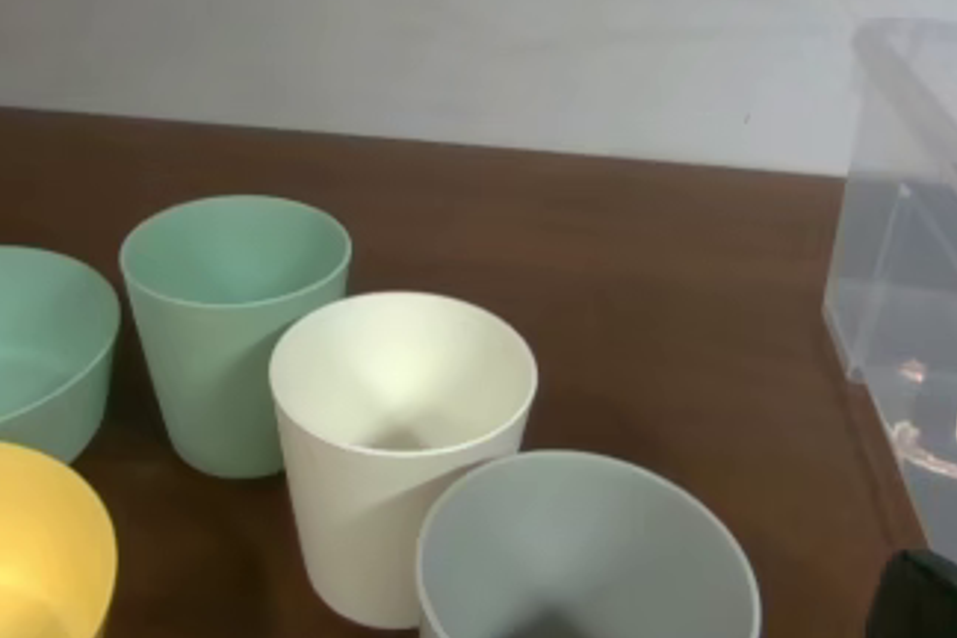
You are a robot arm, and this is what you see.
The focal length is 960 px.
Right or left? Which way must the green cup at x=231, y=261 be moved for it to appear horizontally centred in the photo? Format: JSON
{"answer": "right"}

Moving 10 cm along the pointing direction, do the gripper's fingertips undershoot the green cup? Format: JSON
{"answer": true}

